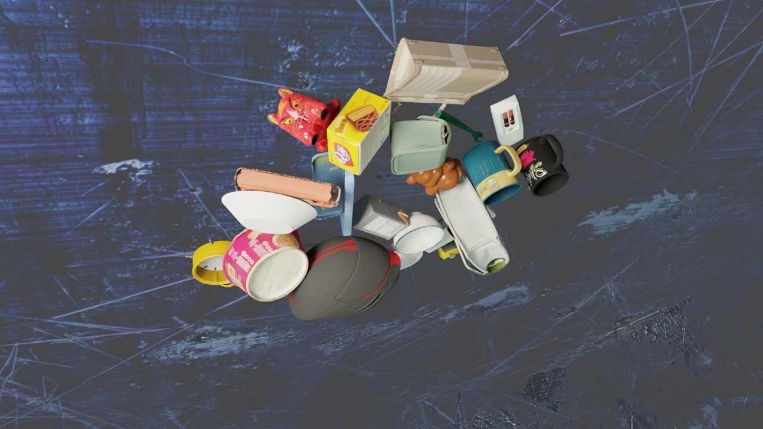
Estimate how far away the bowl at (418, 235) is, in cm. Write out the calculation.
Edges: (394, 236), (443, 236)
Actual size ≈ 11.4 cm
Size in pixels = 443 - 394 = 49 px
Focal length ≈ 550 px
Depth = focal length · actual size / size in pixels = 550 · 11.4 / 49 = 128.0 cm
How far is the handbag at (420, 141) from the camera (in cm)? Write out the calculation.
Edges: (390, 136), (451, 136)
Actual size ≈ 10.8 cm
Size in pixels = 451 - 390 = 61 px
Depth = focal length · actual size / size in pixels = 550 · 10.8 / 61 = 97.4 cm
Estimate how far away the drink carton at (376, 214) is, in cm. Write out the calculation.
Edges: (353, 205), (407, 225)
Actual size ≈ 12.4 cm
Size in pixels = √((407 - 353)² + (225 - 205)²) = 58 px
Depth = focal length · actual size / size in pixels = 550 · 12.4 / 58 = 117.6 cm
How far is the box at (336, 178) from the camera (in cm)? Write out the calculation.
Edges: (317, 154), (350, 235)
Actual size ≈ 16.9 cm
Size in pixels = √((350 - 317)² + (235 - 154)²) = 87 px
Depth = focal length · actual size / size in pixels = 550 · 16.9 / 87 = 106.8 cm
